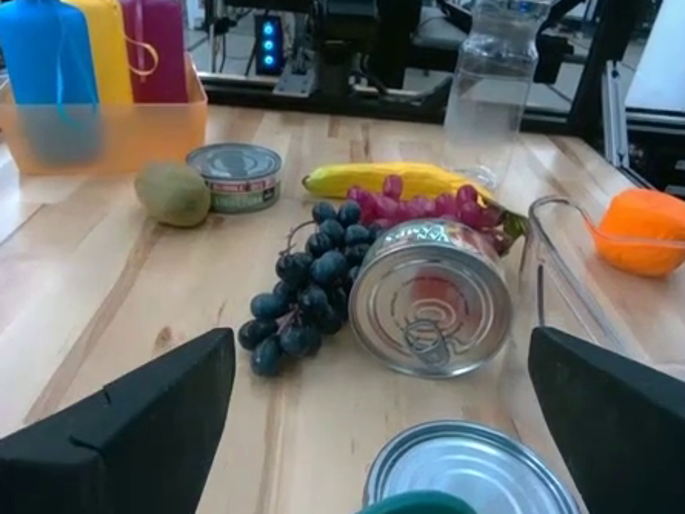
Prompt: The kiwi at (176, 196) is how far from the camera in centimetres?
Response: 37.9 cm

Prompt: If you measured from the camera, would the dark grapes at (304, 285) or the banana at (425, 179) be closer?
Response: The dark grapes

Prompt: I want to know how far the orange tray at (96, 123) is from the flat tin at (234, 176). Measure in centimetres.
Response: 14.7 cm

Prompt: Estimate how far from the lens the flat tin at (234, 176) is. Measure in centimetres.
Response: 41.3 cm

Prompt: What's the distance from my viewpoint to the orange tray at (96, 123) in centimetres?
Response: 44.7 cm

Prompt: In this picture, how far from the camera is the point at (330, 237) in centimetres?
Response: 33.5 cm

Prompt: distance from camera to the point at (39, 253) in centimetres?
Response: 35.4 cm

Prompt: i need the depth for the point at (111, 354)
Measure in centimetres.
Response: 27.6 cm

